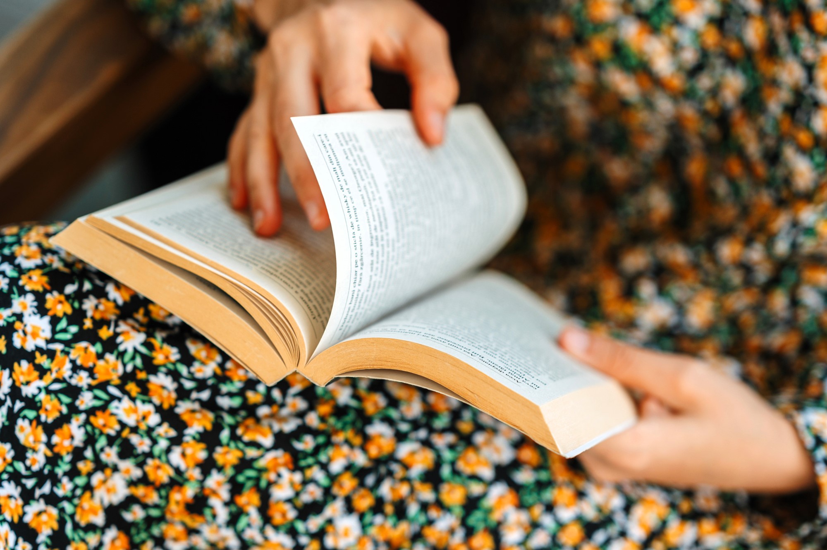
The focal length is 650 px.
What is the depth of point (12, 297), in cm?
23.5
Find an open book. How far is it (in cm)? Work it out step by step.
Pixel: (367, 275)
Edges: (82, 217), (627, 395)
Span in the image = sqrt((627 - 82)^2 + (395 - 217)^2) = 573 px
Real span: about 21.5 cm
Depth = focal length * real span / span in the image = 650 * 21.5 / 573 = 24.4 cm
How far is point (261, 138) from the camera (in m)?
0.29
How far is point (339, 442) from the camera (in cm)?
27.4
